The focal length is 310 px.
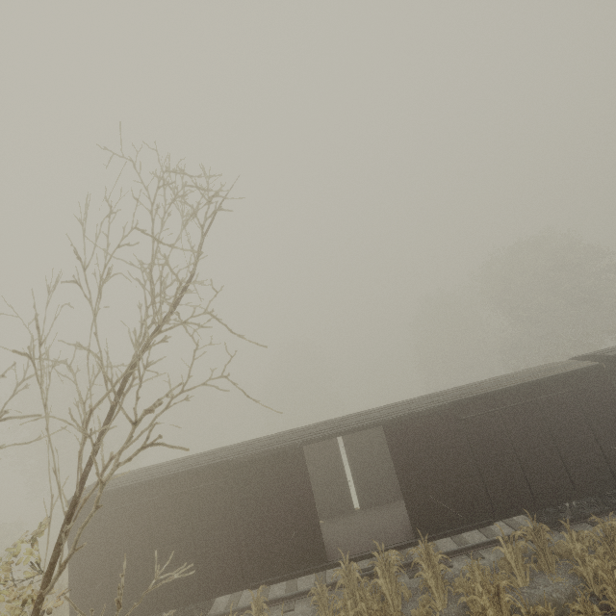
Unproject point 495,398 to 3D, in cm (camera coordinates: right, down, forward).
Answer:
(633, 308, 1042)

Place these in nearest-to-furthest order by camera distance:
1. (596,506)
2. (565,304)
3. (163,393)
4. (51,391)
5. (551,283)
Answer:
(596,506) → (565,304) → (551,283) → (51,391) → (163,393)

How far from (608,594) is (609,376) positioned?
703 cm

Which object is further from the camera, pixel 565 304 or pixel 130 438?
pixel 565 304

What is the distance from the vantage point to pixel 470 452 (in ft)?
33.0

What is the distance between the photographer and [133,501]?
32.9 ft

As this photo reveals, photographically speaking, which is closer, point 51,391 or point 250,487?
point 250,487

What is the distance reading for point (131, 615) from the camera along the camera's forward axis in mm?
9211

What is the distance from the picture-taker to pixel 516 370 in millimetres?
34250

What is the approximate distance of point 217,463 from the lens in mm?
10211

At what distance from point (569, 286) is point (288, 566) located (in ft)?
112

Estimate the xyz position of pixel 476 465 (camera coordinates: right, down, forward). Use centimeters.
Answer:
(544, 507, 992)

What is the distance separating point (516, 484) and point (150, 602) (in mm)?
11816

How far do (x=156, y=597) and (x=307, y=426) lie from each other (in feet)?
21.9

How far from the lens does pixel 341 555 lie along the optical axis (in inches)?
376

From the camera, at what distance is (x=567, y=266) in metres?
31.0

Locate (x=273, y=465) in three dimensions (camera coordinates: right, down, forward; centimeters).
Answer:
(-113, 519, 1015)

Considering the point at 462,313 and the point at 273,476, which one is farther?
the point at 462,313

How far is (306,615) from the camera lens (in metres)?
9.28

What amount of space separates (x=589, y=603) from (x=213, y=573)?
971 cm

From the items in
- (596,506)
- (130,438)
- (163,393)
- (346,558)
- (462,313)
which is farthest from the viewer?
(163,393)

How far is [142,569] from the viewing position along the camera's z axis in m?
9.52
